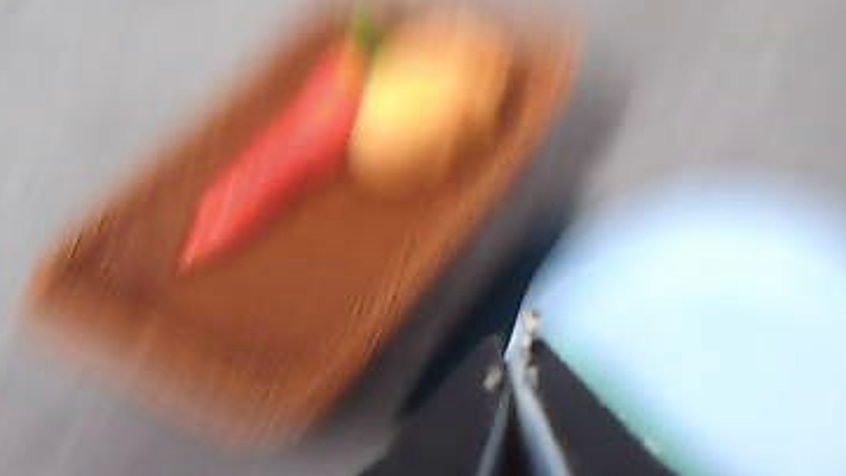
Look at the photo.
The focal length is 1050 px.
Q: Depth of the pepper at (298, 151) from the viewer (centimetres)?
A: 61.0 cm.
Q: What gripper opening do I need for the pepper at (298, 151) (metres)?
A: roughly 0.046 m
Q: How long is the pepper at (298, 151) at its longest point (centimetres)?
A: 14.6 cm or so.
